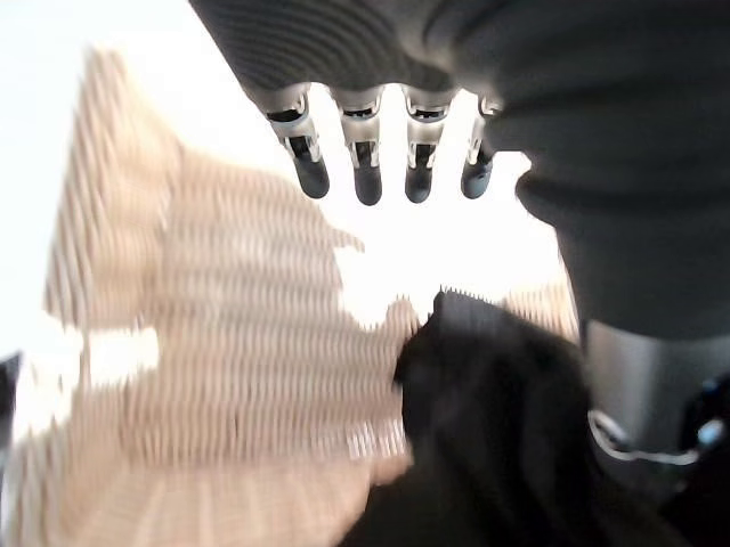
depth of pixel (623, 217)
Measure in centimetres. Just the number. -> 6.2
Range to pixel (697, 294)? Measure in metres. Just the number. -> 0.075
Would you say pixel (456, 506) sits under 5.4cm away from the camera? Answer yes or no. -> No
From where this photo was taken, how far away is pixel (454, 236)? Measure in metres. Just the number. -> 0.289
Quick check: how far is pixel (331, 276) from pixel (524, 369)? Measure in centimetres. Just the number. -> 15.4
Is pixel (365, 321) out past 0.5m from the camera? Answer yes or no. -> No
